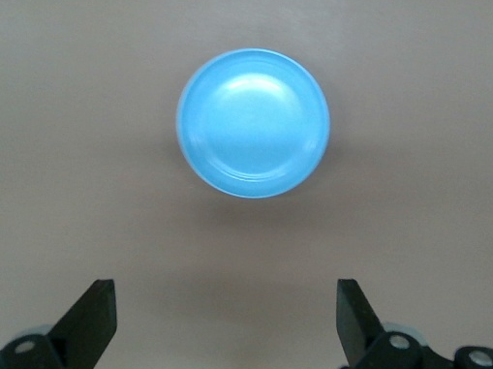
Query: how far left right up down to get on the blue plate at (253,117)
Measure in m. Tell me briefly.
Result: About 0.013 m right and 0.069 m up.
Query: Depth to the blue plate, please. Measure in m. Answer in a sentence.
Result: I'd say 0.511 m.
